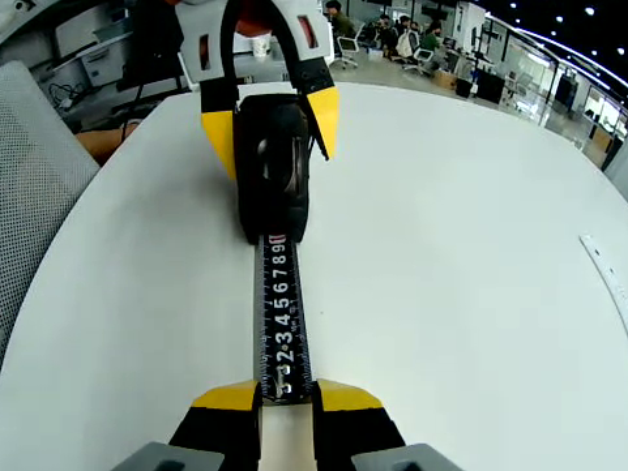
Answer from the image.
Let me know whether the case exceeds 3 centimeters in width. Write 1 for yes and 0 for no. 1
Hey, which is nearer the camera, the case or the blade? the blade
